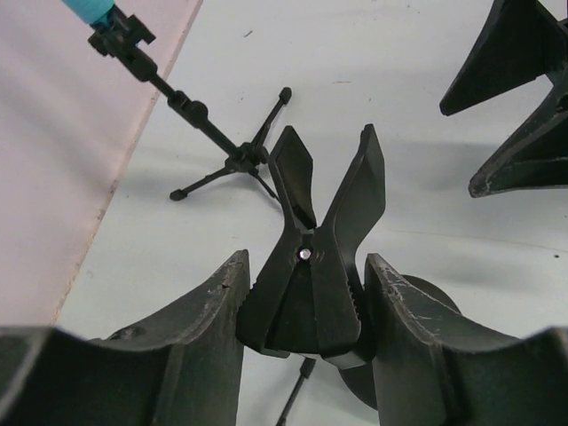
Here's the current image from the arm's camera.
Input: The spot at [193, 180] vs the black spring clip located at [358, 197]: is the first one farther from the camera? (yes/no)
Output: yes
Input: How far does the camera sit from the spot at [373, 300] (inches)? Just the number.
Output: 4.9
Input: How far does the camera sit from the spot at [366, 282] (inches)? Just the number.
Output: 5.4
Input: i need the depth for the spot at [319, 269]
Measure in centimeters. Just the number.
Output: 11.4
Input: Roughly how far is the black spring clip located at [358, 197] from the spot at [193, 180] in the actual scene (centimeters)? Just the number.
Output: 43.4
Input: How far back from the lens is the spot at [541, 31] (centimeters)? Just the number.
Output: 25.2
